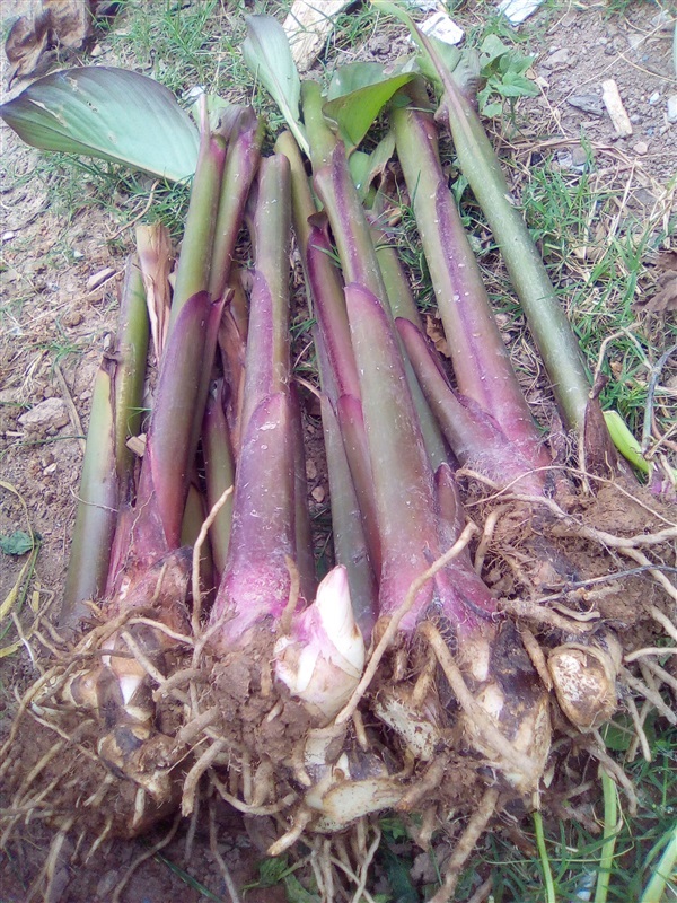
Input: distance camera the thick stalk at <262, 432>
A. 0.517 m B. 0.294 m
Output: A.
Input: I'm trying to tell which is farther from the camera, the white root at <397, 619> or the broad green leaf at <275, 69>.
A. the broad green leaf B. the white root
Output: A.
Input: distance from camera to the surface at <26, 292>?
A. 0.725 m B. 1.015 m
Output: A.
